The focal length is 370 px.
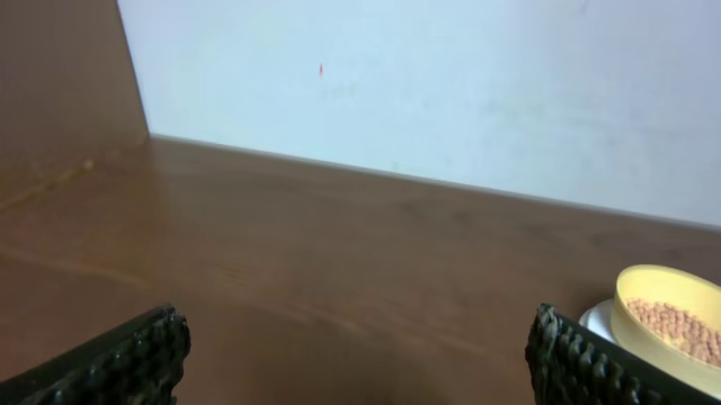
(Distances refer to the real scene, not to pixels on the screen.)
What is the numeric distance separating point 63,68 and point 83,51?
4.3cm

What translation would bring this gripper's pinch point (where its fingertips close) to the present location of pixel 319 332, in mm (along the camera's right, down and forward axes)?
(-43, 95, 267)

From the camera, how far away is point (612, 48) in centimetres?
50.0

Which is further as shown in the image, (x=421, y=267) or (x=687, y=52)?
(x=687, y=52)

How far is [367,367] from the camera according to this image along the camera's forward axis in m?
0.335

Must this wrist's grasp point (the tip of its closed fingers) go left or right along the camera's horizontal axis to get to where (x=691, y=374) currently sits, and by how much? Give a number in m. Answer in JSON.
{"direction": "right", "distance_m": 0.250}

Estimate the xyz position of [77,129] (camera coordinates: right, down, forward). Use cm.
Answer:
(-44.9, -11.4, 56.7)

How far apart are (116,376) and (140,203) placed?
52.2cm

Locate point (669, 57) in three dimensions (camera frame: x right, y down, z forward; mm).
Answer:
(416, -198, 493)

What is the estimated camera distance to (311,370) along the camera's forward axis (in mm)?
327

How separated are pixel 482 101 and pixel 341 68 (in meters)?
0.226

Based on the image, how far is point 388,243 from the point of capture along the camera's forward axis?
0.489m

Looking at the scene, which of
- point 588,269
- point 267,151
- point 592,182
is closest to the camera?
point 588,269

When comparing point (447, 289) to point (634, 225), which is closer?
point (447, 289)

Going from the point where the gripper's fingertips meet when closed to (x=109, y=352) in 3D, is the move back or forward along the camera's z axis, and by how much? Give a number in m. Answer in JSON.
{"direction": "back", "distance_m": 0.025}

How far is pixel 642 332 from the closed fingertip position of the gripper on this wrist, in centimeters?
30.9

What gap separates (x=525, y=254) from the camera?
0.494 meters

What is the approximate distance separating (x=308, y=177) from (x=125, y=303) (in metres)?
0.327

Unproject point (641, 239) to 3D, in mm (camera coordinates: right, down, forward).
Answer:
(420, 55, 548)

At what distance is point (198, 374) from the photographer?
1.033ft

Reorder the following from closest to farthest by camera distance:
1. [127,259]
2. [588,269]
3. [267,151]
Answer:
1. [127,259]
2. [588,269]
3. [267,151]

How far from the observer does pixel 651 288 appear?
0.359m

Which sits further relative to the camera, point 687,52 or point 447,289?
point 687,52

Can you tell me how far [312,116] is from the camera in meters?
0.629

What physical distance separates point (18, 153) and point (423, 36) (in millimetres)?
583

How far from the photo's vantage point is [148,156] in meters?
0.636

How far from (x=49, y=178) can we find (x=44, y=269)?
21.0cm
